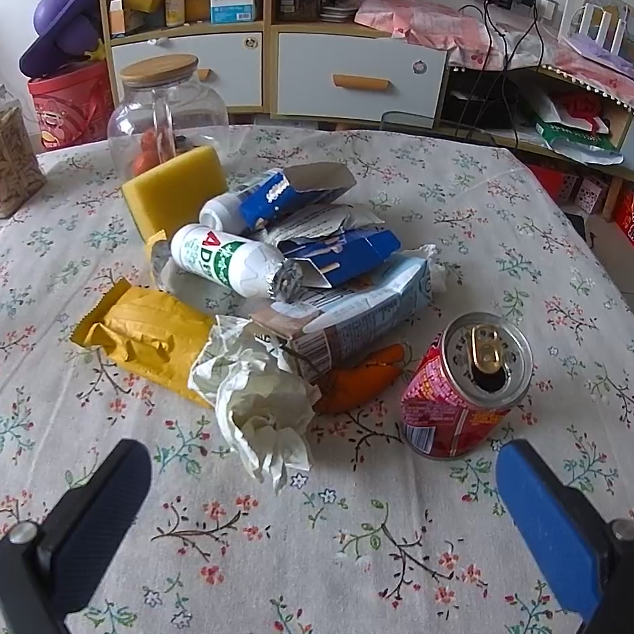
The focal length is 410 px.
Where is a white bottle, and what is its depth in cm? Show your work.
Pixel: (253, 268)
Endpoints: (229, 287), (243, 238)
Size in the image = √((243 - 229)² + (287 - 238)²) = 51 px
Actual size ≈ 3.3 cm
Distance = focal length · actual size / size in the image = 410 · 3.3 / 51 = 26.5 cm
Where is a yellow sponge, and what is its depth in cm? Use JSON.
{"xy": [167, 196], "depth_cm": 30.6}
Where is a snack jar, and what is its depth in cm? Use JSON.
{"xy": [167, 114], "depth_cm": 30.5}
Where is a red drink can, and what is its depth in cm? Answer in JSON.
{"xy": [476, 368], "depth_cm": 17.6}
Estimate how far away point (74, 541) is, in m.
0.07
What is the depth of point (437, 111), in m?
0.81
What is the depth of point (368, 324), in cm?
24.7
